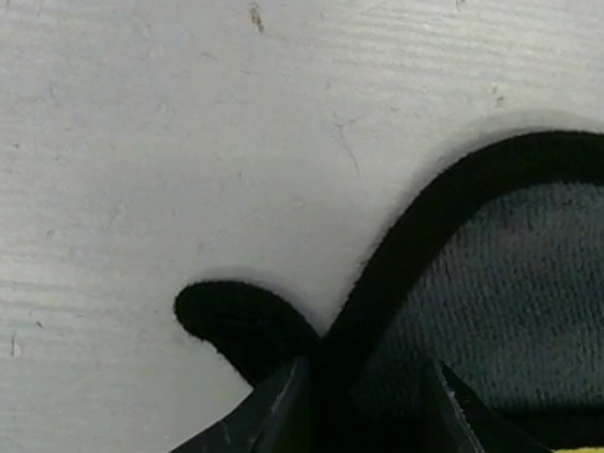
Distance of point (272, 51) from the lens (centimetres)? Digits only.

13.6

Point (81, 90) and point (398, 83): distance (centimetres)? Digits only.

6.0

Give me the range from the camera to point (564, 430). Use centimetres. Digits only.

15.5

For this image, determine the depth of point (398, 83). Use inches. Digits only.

5.5

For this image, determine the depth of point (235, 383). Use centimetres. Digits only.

15.3

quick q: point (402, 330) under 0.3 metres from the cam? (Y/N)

Y

